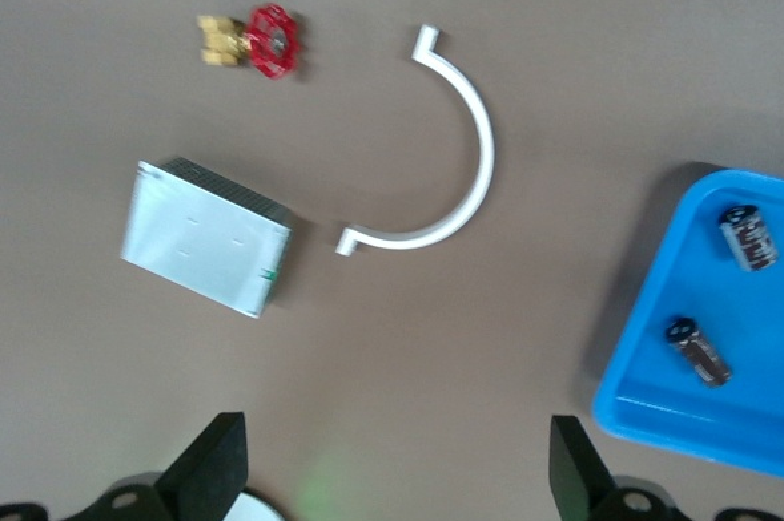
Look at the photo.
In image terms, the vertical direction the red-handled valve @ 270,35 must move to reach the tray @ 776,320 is down.
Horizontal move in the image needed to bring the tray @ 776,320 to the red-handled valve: left.
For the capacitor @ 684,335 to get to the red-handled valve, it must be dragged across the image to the left.
